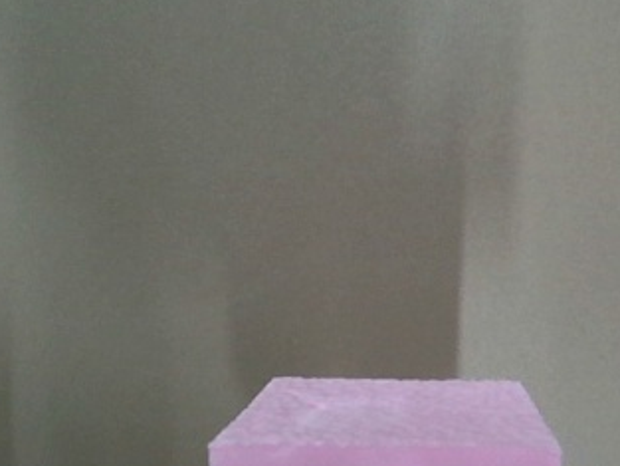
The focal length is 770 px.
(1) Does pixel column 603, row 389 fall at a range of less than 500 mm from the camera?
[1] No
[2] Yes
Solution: 2
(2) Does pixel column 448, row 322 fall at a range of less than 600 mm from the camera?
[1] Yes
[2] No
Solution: 1
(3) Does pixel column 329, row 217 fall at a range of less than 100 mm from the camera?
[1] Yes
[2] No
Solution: 2
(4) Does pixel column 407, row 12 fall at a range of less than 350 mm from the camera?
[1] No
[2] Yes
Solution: 2
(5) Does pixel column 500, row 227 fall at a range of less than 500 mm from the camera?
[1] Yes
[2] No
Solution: 1
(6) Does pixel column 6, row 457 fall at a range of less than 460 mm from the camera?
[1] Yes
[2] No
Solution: 1
